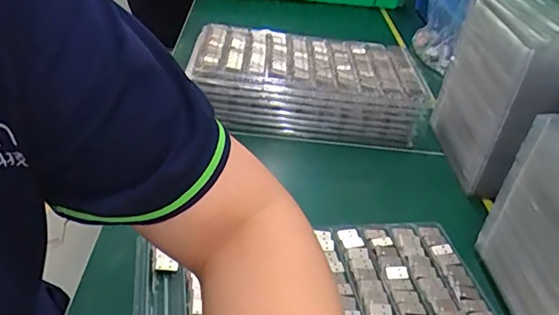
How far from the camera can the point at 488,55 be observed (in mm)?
546

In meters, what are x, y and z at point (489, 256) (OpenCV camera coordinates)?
(0.193, 0.091, 0.468)

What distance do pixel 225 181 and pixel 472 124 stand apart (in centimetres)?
41.1

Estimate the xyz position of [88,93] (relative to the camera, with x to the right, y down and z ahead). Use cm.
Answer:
(-8.4, -2.8, 22.5)

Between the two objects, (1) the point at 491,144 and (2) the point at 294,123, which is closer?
(1) the point at 491,144

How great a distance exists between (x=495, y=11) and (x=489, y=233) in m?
0.246

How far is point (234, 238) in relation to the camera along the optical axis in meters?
0.257

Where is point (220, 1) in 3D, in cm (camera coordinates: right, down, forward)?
(-12.2, -31.9, 104.7)

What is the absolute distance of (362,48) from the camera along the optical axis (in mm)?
744

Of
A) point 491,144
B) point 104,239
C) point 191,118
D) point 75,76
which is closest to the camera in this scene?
point 75,76

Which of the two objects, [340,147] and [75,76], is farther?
[340,147]

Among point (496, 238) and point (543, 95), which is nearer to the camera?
point (496, 238)

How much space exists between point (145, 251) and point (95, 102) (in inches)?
9.25

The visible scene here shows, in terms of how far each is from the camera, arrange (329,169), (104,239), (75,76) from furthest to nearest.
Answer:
(329,169) → (104,239) → (75,76)

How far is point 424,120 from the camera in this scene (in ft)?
2.135

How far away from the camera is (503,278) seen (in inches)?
17.60

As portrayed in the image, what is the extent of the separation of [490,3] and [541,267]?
312 mm

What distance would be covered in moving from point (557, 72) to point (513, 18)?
7.3 cm

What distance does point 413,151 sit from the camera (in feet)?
2.104

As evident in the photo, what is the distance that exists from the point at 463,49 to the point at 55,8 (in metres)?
0.566

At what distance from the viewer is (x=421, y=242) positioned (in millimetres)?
484

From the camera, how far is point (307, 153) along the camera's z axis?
637mm

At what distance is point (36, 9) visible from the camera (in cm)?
21.1
